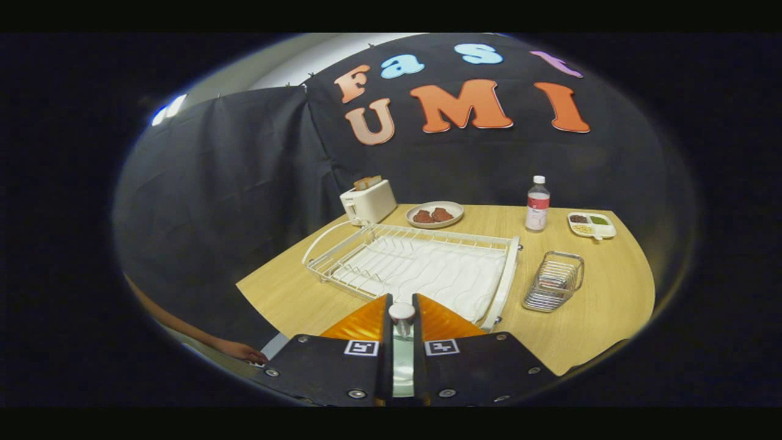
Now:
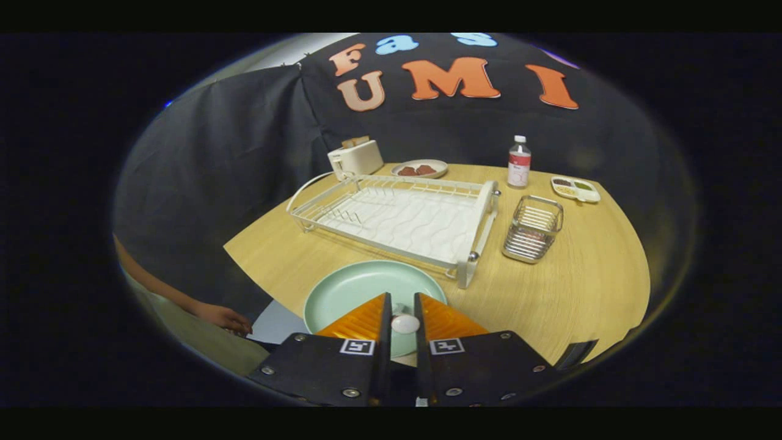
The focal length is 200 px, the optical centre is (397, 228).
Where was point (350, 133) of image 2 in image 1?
[361, 168]
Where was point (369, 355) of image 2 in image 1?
on the gripper
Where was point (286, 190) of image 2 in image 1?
[298, 230]
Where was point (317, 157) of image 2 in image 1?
[328, 194]
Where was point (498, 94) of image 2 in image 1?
[511, 123]
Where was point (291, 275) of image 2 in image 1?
[311, 329]
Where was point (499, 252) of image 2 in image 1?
[519, 305]
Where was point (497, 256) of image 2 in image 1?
[517, 309]
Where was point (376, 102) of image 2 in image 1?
[386, 135]
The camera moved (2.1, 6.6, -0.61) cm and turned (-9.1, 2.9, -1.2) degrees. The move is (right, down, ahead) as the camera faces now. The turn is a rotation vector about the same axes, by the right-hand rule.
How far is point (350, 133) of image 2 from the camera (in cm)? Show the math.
In image 1: (361, 168)
Lens distortion: too large to triangulate
Estimated depth: about 96.3 cm
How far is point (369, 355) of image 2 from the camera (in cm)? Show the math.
In image 1: it moves with the camera, so can't triangulate
Estimated depth: about 6.4 cm
